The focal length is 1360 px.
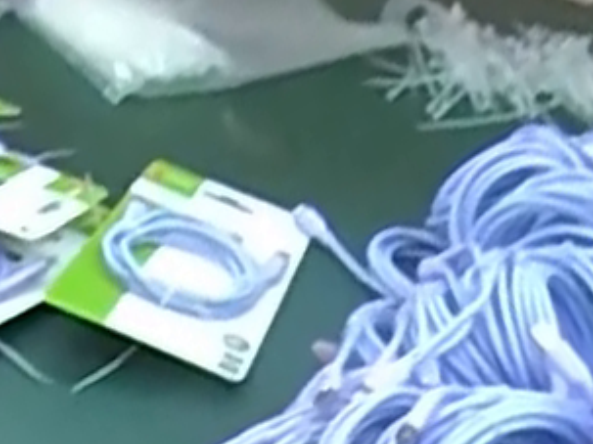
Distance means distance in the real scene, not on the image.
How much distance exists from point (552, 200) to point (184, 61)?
0.340m

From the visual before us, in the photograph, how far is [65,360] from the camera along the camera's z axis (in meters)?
0.624

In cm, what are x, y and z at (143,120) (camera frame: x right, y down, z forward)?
(-9.9, -6.6, 87.6)

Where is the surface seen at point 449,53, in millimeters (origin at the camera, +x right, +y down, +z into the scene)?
(108, -120, 988)

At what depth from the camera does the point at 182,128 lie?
34.90 inches

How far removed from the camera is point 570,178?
2.138ft

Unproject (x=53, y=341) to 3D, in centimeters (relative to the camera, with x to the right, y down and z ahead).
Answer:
(-11.5, 5.7, 63.6)

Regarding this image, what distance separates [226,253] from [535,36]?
0.422 m

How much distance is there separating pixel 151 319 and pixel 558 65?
0.463 meters

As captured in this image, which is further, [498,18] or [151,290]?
[498,18]

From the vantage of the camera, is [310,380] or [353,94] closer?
[310,380]

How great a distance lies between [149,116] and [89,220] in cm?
20.2

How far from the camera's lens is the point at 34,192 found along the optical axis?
68.8 cm

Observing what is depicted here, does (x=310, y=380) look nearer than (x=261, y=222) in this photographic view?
Yes

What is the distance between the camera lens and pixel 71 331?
63.8cm

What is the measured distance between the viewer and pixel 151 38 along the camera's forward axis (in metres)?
0.905

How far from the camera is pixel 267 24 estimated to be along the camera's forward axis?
3.422 ft

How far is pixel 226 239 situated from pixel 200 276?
4.1cm

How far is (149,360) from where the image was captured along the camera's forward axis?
62.4 cm

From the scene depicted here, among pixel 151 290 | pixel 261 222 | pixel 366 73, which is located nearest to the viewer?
pixel 151 290

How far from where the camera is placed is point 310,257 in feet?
2.390

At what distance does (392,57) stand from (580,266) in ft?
1.173

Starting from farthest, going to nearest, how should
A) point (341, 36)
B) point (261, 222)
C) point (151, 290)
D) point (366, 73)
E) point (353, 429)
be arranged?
point (341, 36)
point (366, 73)
point (261, 222)
point (151, 290)
point (353, 429)
